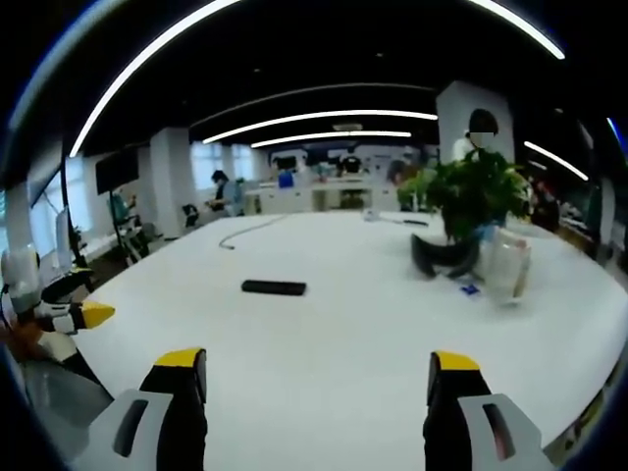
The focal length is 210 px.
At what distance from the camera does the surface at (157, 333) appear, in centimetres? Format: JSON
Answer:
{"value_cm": 30.2}
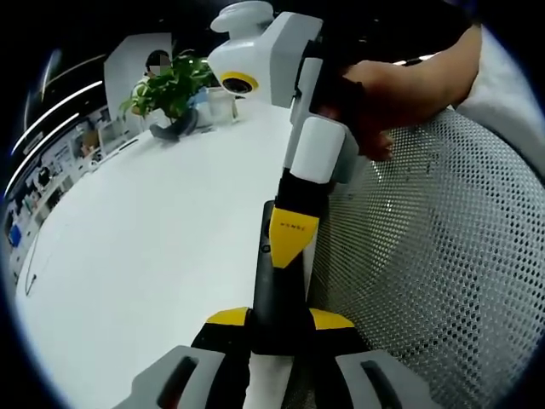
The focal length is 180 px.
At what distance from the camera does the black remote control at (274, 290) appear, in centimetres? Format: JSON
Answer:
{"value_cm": 11.3}
